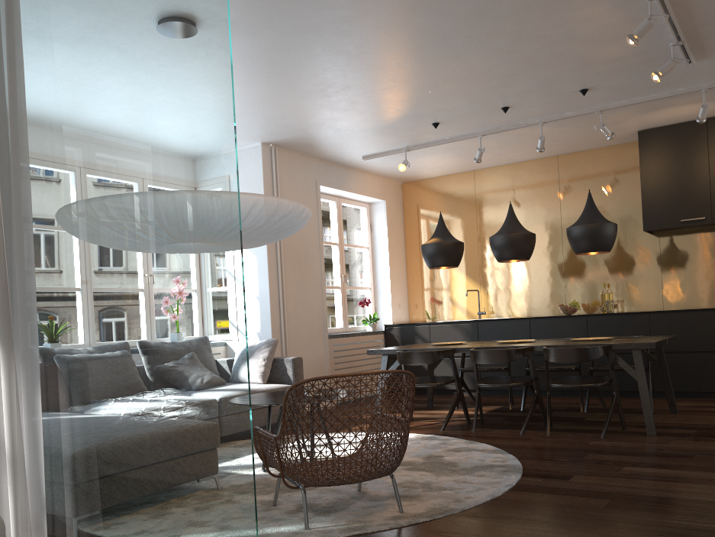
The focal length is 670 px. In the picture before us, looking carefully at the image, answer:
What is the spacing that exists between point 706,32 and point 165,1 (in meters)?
3.82

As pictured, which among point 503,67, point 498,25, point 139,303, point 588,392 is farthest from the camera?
point 588,392

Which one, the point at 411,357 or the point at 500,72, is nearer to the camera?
the point at 500,72

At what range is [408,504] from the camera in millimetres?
3327

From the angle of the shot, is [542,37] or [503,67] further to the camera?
[503,67]

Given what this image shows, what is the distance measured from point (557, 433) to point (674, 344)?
2.31 meters

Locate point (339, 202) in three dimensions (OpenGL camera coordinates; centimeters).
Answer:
(-21, 81, -840)

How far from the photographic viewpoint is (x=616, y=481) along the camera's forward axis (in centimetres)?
357

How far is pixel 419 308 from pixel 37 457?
21.8 ft

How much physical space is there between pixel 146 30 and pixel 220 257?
93 centimetres

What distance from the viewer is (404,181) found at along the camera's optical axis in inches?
361

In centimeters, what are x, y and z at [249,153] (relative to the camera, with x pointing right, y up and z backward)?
(-109, 116, -698)

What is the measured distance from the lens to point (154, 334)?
2.55 metres

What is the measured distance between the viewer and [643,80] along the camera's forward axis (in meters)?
5.63

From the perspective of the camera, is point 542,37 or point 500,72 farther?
point 500,72

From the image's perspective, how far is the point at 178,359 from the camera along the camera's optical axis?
2469mm

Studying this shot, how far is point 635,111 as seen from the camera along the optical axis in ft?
21.3

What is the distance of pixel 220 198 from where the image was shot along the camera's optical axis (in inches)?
93.6

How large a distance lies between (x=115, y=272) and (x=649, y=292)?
6.38m

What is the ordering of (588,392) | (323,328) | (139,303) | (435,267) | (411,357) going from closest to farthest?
(139,303), (411,357), (588,392), (435,267), (323,328)

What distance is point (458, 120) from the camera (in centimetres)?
648

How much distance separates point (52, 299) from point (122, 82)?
0.96 meters

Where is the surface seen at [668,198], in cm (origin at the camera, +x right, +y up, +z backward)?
(320, 72, -697)
